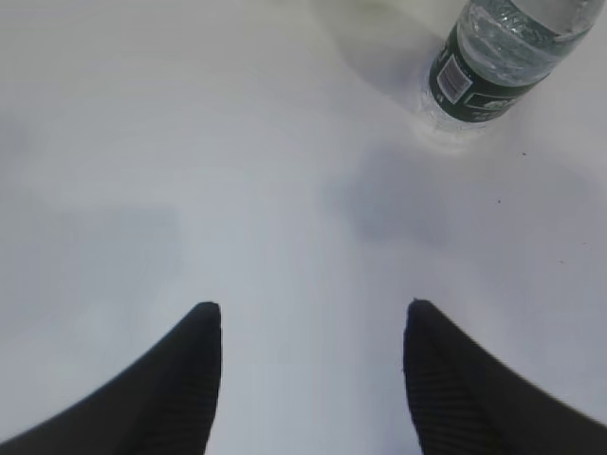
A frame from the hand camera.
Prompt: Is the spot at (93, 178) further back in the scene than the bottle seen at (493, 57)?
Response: Yes.

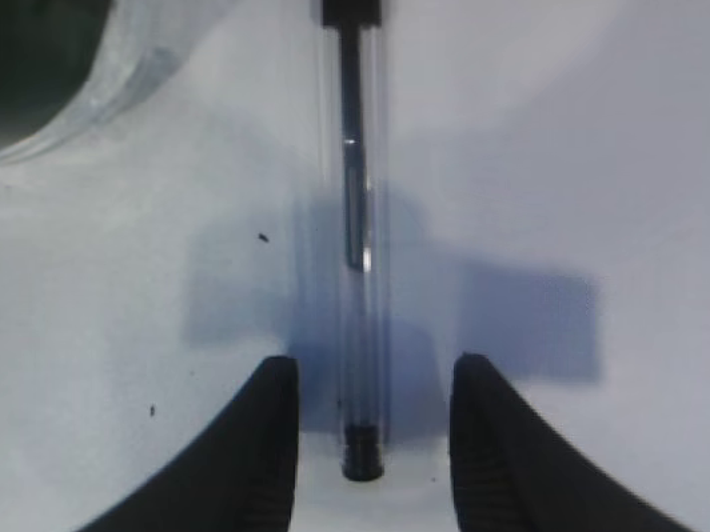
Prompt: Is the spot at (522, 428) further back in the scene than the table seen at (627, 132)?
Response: No.

